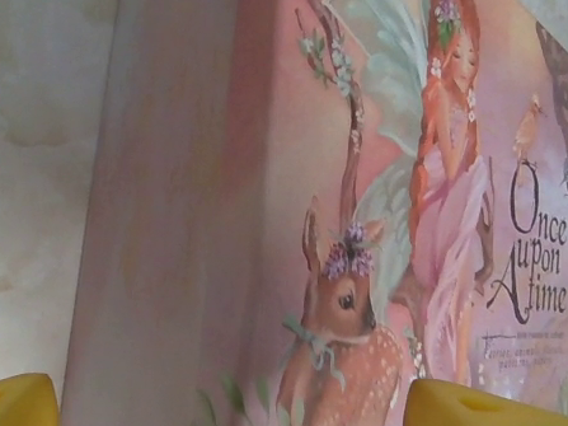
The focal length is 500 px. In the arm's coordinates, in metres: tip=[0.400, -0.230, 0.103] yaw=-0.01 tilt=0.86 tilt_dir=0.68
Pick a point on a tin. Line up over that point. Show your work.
Tin: at (337, 165)
Where the gripper would land: (207, 394)
Gap right in the picture: about 0.030 m
Gap up in the picture: about 0.047 m
Picture right, in the arm's axes = (cos(yaw), sin(yaw)) = (cos(-0.01), sin(-0.01)) = (1.000, -0.010)
Picture up, in the arm's axes = (-sin(yaw), cos(yaw)) = (0.010, 1.000)
Move = gap right * picture right + gap up * picture up = 0.030 * (1.000, -0.010) + 0.047 * (0.010, 1.000) = (0.030, 0.047) m
Target = tip + move = (0.400, -0.230) + (0.030, 0.047) = (0.430, -0.183) m
Distance to move = sqrt(0.030^2 + 0.047^2) = 0.056 m
Lined up already (within 0.02 m)? 0.056 >= 0.02, so no
